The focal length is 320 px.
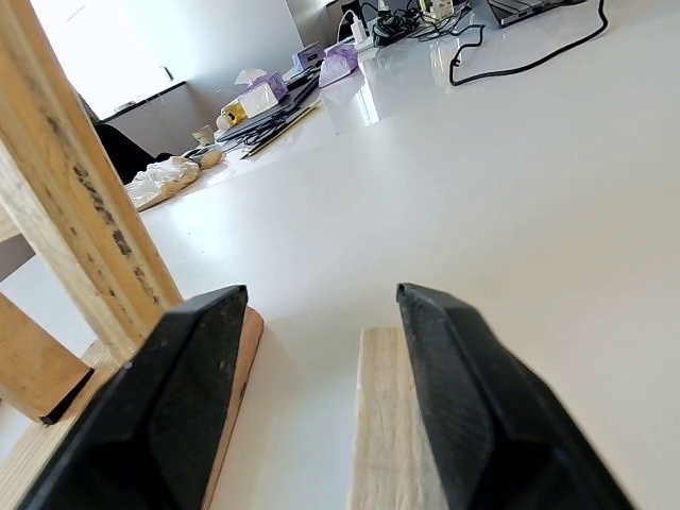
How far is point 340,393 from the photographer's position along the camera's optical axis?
151 millimetres

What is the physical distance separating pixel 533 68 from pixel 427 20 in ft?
2.206

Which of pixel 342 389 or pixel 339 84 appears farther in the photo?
pixel 339 84

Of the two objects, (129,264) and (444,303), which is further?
(129,264)

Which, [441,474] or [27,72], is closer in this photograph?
[441,474]

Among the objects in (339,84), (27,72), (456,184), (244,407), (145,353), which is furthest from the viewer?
(339,84)

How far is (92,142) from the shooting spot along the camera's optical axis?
11.9 cm

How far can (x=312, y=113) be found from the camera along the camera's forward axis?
0.667 metres

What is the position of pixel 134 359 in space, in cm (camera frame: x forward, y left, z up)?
(6.4, 3.9, -1.7)

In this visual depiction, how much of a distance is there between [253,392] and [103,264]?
0.309ft

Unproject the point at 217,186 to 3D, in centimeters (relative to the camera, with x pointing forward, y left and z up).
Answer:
(53.0, 18.6, 14.4)

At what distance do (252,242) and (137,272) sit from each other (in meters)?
0.183

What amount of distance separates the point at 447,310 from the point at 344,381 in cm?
9.4

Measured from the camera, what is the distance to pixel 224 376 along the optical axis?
0.280 ft

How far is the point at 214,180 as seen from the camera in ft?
1.887

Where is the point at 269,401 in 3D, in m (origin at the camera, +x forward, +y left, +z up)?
(0.163, 0.031, -0.064)

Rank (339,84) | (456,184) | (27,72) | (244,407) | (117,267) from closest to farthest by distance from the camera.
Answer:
1. (27,72)
2. (117,267)
3. (244,407)
4. (456,184)
5. (339,84)

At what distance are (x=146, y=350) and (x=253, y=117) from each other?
900 millimetres

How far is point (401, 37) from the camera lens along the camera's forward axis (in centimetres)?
92.0

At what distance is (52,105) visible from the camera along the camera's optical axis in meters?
0.106

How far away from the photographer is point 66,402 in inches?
7.61

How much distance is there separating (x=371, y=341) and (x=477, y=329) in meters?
0.092

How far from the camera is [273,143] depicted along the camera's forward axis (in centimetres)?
60.5
